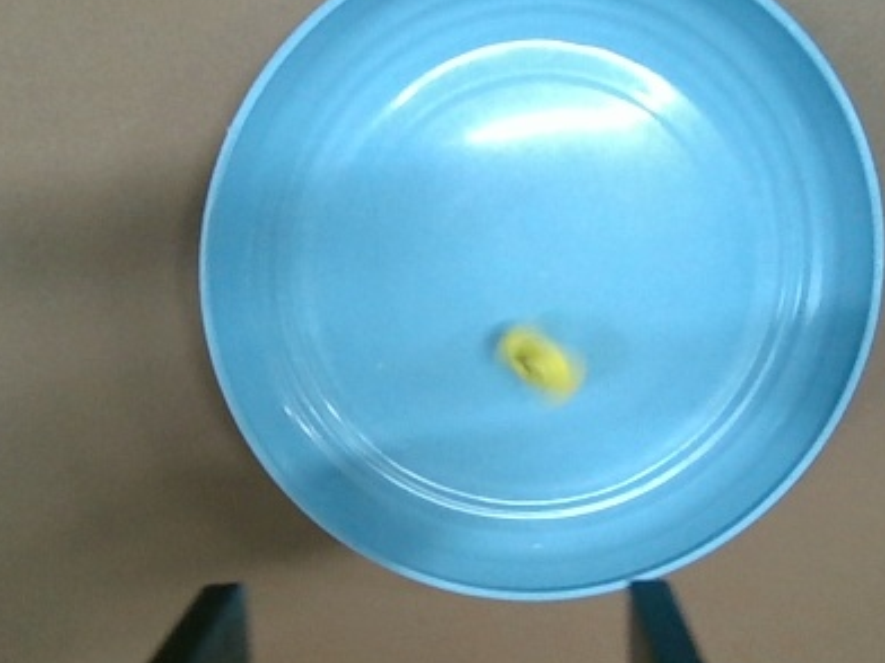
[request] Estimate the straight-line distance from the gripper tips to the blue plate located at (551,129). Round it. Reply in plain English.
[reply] The gap from the gripper tips to the blue plate located at (551,129) is around 15 centimetres.
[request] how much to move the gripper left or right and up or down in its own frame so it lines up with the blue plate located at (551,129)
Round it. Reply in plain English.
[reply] In the gripper frame, pointing the fingers straight at the blue plate located at (551,129) calls for a shift of 3 centimetres right and 10 centimetres up.
